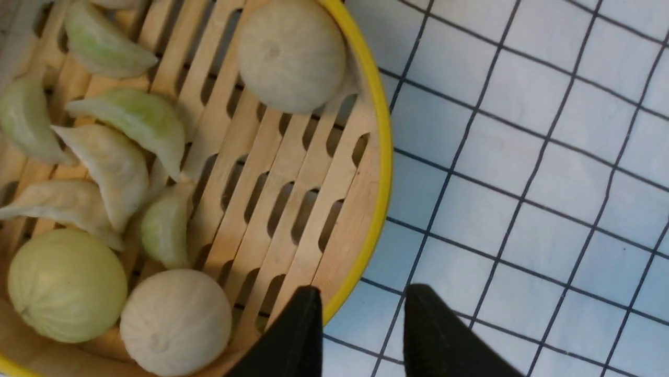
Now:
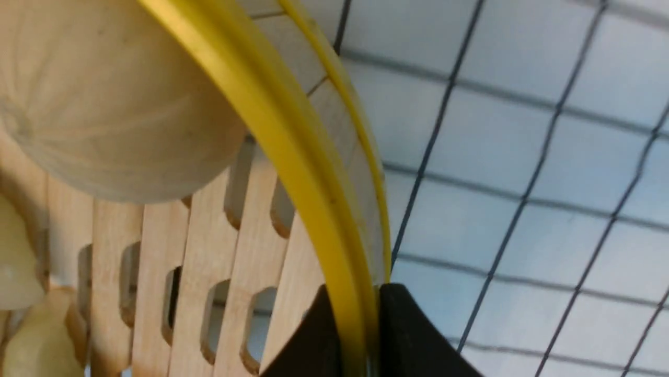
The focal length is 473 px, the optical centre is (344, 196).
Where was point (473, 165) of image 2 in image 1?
[554, 192]
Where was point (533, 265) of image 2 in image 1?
[593, 278]
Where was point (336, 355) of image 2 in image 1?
on the gripper
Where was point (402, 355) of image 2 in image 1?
on the gripper
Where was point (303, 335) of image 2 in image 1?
on the gripper
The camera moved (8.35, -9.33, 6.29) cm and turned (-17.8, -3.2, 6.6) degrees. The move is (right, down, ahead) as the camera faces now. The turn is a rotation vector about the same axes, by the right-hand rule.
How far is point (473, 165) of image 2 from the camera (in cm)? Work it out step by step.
In image 1: (554, 192)
Lens distortion: small
Without the rotation = (554, 192) rotated by (17.8, 3.2, -6.6) degrees = (590, 9)
Parallax in y = 9 - 165 = -156 px
Pixels from centre = 9 - 196 = -187 px
Depth = (focal length · move down - pixels from centre · move ahead) / parallax = (473 · (-9.33) - (-187) · 6.29) / (-156) = (-4413.09 - (-1176.23)) / (-156) = -3236.86 / (-156) = 20.7 cm
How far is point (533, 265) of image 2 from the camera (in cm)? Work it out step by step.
In image 1: (593, 278)
Lens distortion: small
Without the rotation = (593, 278) rotated by (17.8, 3.2, -6.6) degrees = (629, 98)
Parallax in y = 98 - 265 = -167 px
Pixels from centre = 98 - 196 = -98 px
Depth = (focal length · move down - pixels from centre · move ahead) / parallax = (473 · (-9.33) - (-98) · 6.29) / (-167) = (-4413.09 - (-616.42)) / (-167) = -3796.67 / (-167) = 22.7 cm
